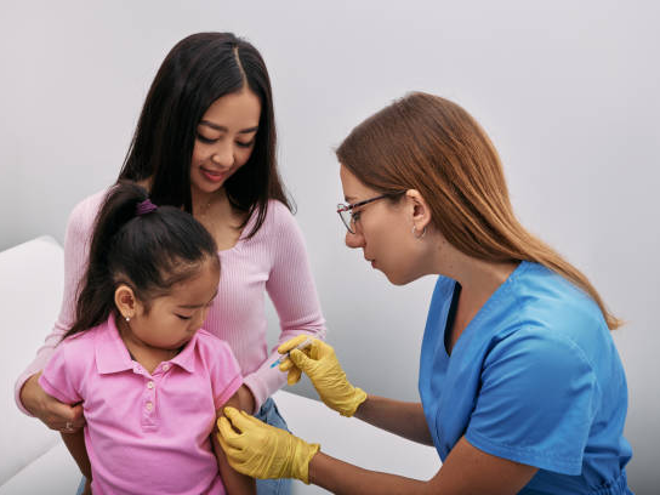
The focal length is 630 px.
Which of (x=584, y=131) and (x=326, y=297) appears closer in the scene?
(x=584, y=131)

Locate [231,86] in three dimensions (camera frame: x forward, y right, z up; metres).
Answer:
(1.14, -0.18, 0.29)

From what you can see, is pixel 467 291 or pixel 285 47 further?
pixel 285 47

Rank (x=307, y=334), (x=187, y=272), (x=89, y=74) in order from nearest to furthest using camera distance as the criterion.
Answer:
(x=187, y=272) → (x=307, y=334) → (x=89, y=74)

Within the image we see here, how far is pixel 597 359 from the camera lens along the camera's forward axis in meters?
1.04

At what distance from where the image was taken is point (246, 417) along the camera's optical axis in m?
1.19

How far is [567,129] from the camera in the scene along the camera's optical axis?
5.54ft

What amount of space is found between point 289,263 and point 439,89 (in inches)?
28.3

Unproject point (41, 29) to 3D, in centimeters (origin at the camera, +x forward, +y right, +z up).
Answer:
(203, -94, 71)

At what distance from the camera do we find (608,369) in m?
1.06

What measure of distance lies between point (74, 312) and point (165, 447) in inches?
14.0

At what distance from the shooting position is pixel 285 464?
119cm

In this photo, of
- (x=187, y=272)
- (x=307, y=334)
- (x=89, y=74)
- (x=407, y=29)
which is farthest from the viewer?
(x=89, y=74)

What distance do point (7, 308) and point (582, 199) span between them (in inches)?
63.2

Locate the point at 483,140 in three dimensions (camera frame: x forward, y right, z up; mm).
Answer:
(1104, 268, 188)

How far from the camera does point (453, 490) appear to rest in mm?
1049

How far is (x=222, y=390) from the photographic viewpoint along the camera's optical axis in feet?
3.88

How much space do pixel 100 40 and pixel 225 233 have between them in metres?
1.06

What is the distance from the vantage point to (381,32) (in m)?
1.74

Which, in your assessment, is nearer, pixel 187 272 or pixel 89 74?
pixel 187 272

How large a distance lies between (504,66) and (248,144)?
818mm

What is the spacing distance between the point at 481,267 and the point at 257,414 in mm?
622

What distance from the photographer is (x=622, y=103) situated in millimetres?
1639
